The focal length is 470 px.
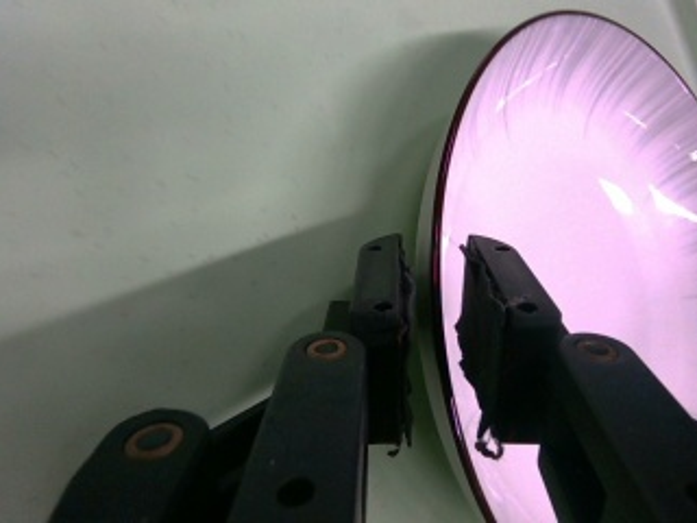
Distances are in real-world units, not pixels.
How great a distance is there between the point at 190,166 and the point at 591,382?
0.285 ft

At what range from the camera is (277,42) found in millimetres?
118

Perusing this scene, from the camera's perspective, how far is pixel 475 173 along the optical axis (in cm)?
12.4

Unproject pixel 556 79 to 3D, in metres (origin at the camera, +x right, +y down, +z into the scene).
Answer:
(0.066, -0.058, 0.144)

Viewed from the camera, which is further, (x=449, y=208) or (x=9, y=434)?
(x=449, y=208)

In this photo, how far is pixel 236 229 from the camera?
0.107 metres

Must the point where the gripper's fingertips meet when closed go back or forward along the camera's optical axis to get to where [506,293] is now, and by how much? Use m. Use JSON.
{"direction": "back", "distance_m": 0.035}

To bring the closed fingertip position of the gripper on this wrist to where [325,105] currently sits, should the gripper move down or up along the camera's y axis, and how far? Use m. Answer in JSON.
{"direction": "up", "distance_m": 0.048}

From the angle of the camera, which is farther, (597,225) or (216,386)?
(597,225)

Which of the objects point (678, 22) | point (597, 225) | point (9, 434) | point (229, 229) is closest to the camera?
point (9, 434)

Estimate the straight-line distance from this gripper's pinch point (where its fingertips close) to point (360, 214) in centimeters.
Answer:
2.8

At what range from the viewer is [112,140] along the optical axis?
97mm

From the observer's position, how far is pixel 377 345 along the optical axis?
0.073m

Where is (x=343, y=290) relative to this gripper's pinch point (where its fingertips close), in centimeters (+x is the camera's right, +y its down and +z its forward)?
(-2.1, 0.0, 0.6)

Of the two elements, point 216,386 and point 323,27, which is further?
point 323,27

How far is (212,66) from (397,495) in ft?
0.365

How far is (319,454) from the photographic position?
2.08 inches

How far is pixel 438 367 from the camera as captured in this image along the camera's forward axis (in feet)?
0.258

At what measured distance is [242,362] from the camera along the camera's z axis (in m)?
0.104

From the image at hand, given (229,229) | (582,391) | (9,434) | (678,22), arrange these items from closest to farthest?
1. (582,391)
2. (9,434)
3. (229,229)
4. (678,22)

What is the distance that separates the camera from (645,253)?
18.0cm

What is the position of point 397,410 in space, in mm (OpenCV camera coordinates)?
(8, 24, 76)

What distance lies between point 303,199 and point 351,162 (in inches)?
0.71

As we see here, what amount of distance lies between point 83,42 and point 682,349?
0.220m

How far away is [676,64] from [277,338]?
0.872 feet

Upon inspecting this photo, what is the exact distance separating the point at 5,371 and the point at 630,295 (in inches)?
7.42

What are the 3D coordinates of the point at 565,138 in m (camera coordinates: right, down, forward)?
(0.076, -0.043, 0.159)
